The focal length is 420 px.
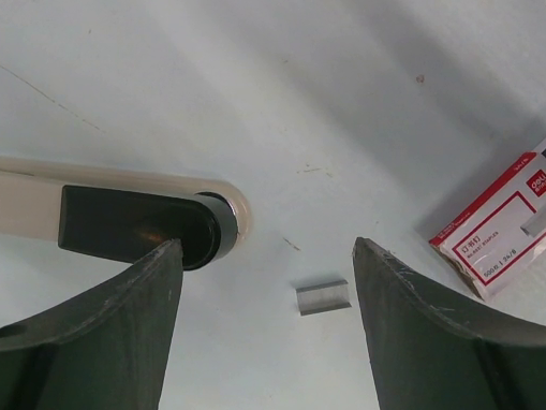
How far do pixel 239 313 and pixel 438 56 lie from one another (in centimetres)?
16.5

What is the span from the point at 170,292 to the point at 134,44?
134 mm

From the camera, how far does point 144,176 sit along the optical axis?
0.21m

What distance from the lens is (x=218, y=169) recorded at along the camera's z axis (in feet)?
0.69

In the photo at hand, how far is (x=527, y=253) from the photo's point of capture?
20.6 centimetres

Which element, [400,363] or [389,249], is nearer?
[400,363]

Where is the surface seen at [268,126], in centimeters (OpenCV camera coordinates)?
(-0.2, -3.9, 20.9)

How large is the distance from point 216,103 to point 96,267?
0.10 m

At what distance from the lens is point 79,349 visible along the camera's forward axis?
72mm

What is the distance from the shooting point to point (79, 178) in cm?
20.9

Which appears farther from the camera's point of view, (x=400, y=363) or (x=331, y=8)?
(x=331, y=8)

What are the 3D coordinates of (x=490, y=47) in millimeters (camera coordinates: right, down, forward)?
(108, -78, 206)

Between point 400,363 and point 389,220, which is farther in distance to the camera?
point 389,220

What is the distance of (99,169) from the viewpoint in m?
0.21

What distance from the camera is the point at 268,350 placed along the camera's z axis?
0.725 feet

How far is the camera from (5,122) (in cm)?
20.8

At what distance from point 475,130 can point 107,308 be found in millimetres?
193

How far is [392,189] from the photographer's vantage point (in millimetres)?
213

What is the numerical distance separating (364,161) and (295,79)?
2.09 inches

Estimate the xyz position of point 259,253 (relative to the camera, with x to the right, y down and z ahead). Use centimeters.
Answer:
(-0.7, 2.5, 21.6)

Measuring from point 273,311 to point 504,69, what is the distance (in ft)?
0.56
